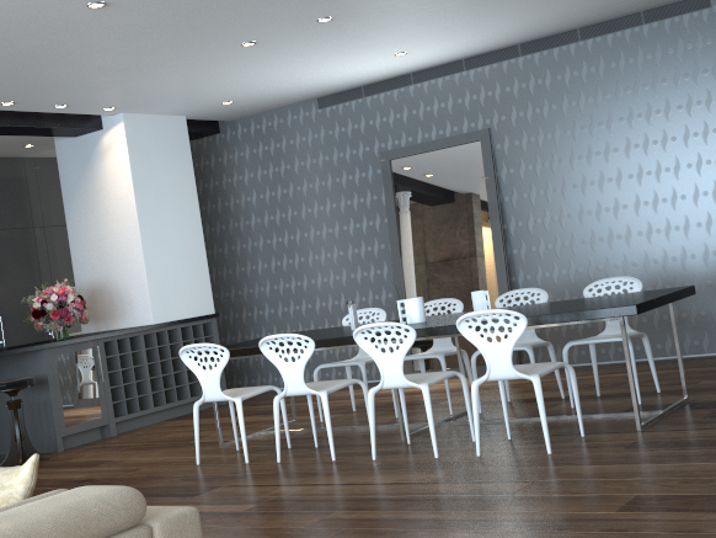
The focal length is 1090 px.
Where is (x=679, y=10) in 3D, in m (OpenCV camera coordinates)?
(2.70, -2.18, 9.36)

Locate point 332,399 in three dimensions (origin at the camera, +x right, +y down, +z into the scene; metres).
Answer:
(-0.24, 1.22, 10.23)

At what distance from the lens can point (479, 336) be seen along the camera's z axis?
629cm

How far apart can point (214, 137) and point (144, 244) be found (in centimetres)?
215

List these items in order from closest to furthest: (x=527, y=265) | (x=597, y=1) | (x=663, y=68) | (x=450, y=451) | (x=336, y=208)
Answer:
(x=450, y=451) → (x=597, y=1) → (x=663, y=68) → (x=527, y=265) → (x=336, y=208)

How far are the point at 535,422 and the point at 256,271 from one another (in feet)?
17.4

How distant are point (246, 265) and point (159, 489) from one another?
544 cm

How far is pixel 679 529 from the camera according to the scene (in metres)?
4.28

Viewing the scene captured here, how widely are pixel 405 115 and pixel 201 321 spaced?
9.57ft

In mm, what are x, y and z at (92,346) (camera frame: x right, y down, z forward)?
(-2390, 699, 9717)

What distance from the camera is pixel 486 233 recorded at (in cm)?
1034

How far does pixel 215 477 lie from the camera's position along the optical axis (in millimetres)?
6900

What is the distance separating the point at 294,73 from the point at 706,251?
3.87m

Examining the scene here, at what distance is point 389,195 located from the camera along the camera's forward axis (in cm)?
1088

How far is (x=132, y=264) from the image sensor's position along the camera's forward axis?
10438mm

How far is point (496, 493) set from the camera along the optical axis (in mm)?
5341

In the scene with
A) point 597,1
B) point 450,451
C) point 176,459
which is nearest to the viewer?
point 450,451

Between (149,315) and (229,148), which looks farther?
(229,148)

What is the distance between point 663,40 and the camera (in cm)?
944

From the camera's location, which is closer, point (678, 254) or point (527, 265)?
point (678, 254)

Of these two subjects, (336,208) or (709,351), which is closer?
(709,351)

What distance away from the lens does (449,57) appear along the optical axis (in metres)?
10.3

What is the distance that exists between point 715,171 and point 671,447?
4.10m
